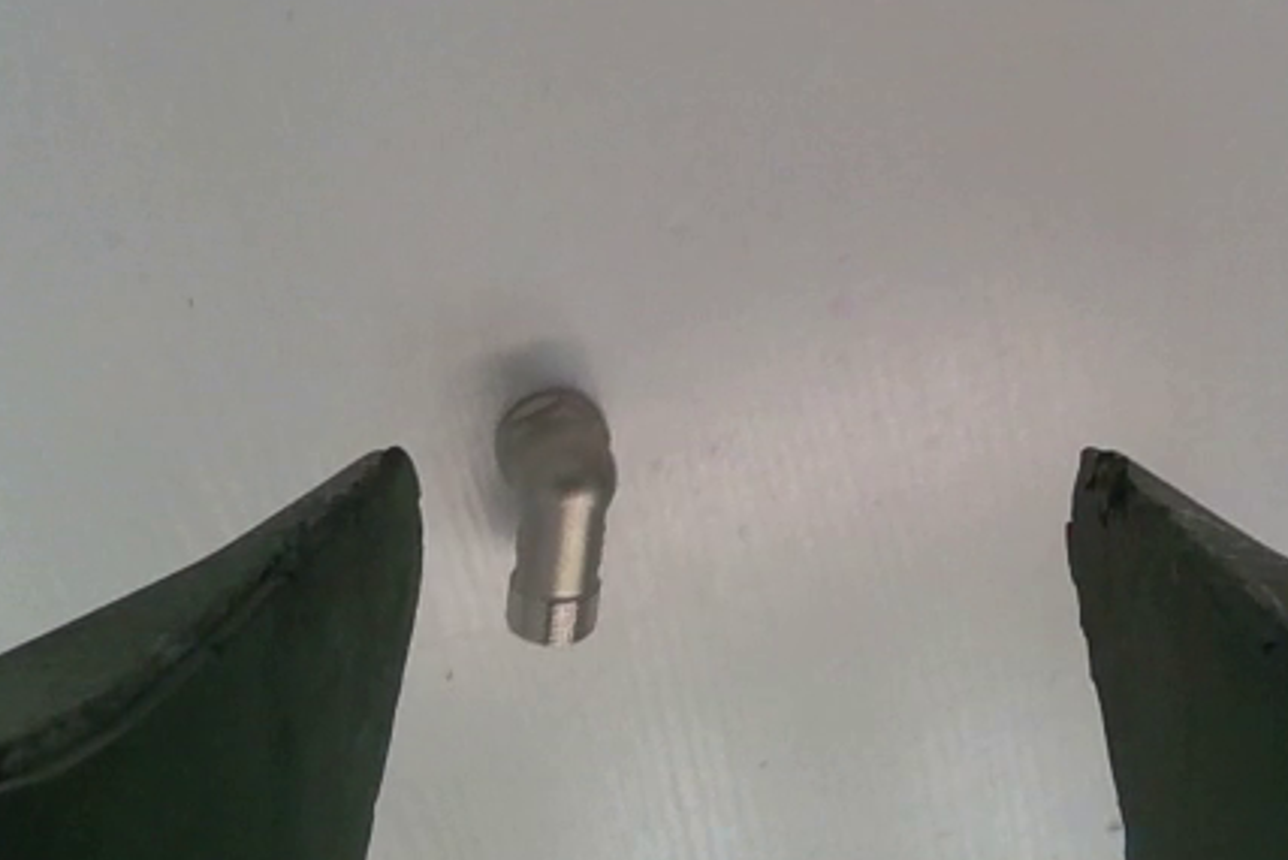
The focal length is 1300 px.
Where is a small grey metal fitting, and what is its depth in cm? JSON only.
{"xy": [553, 433], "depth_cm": 28.0}
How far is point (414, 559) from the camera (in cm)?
14.3
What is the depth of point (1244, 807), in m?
0.095
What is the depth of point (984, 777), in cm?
36.7
